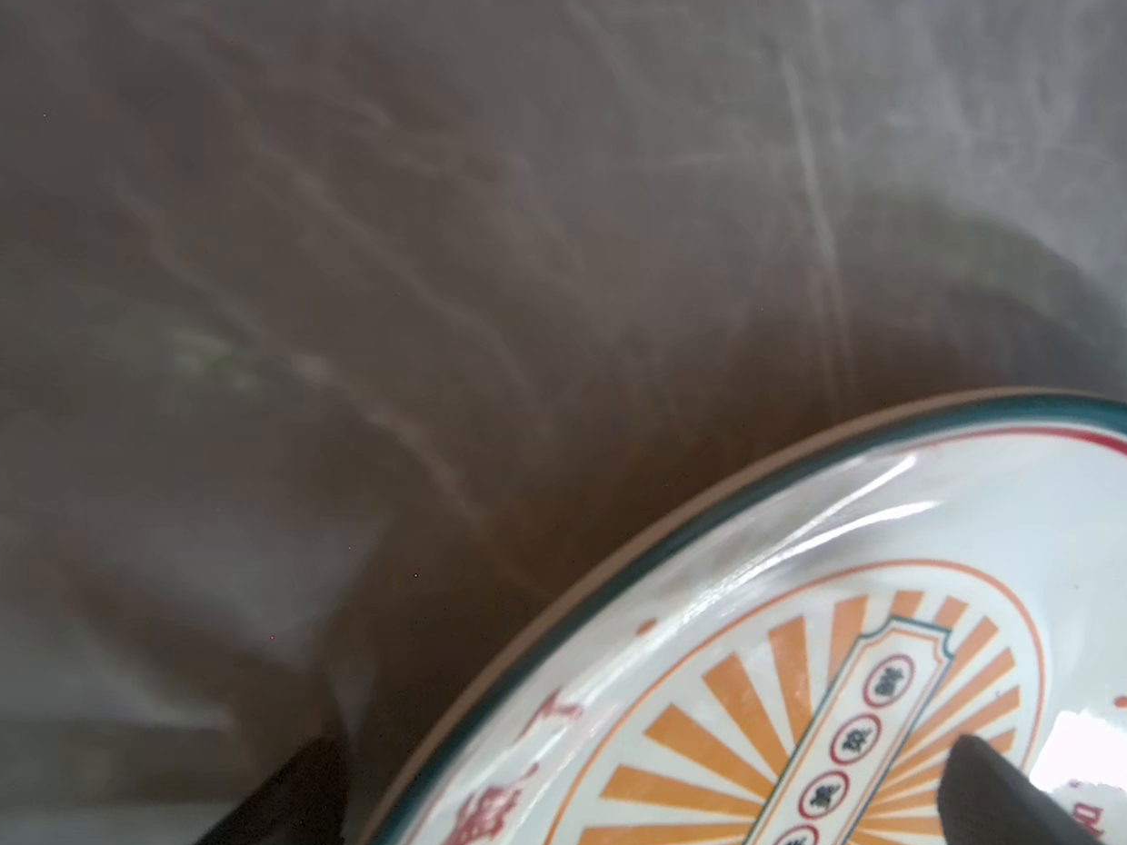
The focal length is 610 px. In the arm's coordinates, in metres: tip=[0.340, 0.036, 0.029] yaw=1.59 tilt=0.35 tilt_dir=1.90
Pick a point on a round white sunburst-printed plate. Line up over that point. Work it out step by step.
Round white sunburst-printed plate: pixel (660, 808)
Going straight down, the gripper lands at: (635, 733)
Offset right in the image ≈ 0.005 m
Offset up in the image ≈ -0.020 m
Image right, in the arm's axes = (cos(yaw), sin(yaw)) = (cos(1.59), sin(1.59)) = (-0.019, 1.000)
Image up, in the arm's axes = (-sin(yaw), cos(yaw)) = (-1.000, -0.019)
Move = offset right · image right + offset up · image up = 0.005 · (-0.019, 1.000) + (-0.020) · (-1.000, -0.019) = (0.020, 0.005) m
Goal = tip + move = (0.340, 0.036) + (0.020, 0.005) = (0.360, 0.041) m
Length of the move = √(0.020² + 0.005²) = 0.021 m
Already lined up (within 0.02 m)? 0.021 ≥ 0.02, so no
